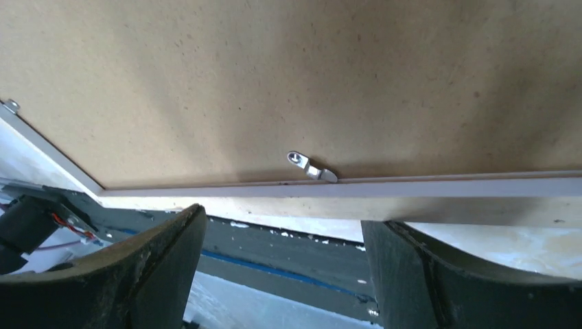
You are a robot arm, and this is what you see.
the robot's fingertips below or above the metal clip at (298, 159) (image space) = below
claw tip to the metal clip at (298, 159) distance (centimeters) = 3.0
